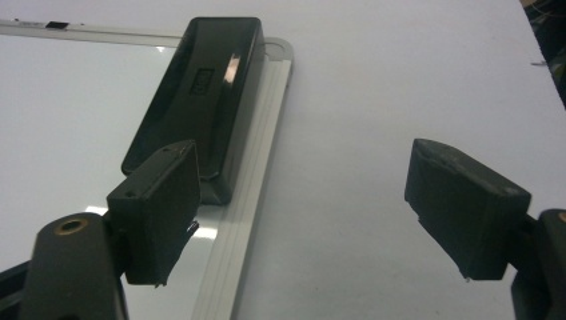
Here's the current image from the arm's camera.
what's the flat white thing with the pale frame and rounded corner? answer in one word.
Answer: whiteboard
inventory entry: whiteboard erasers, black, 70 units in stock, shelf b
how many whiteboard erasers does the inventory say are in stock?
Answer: 70 units
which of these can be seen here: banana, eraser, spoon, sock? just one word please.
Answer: eraser
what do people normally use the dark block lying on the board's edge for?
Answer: it's used to wipe marker off a whiteboard.
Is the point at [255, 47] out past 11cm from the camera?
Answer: Yes
